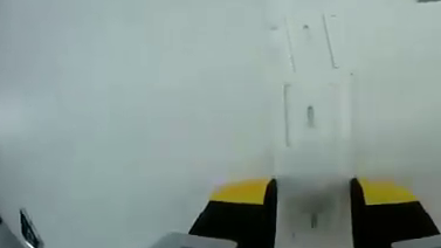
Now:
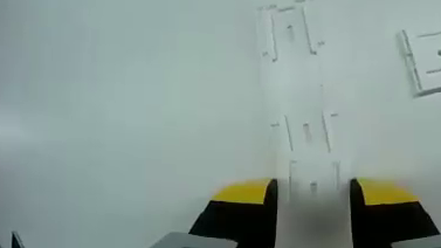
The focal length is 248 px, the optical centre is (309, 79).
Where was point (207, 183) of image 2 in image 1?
[210, 117]
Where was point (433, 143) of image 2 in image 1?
[436, 74]
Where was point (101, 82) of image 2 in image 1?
[101, 33]
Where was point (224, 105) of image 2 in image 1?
[226, 37]
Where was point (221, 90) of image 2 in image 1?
[223, 23]
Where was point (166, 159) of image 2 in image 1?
[169, 98]
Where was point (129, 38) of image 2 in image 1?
out of view
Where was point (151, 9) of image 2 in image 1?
out of view
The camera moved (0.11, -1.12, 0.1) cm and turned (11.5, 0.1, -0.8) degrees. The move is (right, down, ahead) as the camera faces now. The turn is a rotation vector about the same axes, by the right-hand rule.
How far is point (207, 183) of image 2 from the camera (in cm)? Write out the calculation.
Match in image 1: (210, 117)
Lens distortion: too large to triangulate
Depth ≈ 11.3 cm
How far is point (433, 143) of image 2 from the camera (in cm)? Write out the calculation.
Match in image 1: (436, 74)
Lens distortion: too large to triangulate
Depth ≈ 11.2 cm
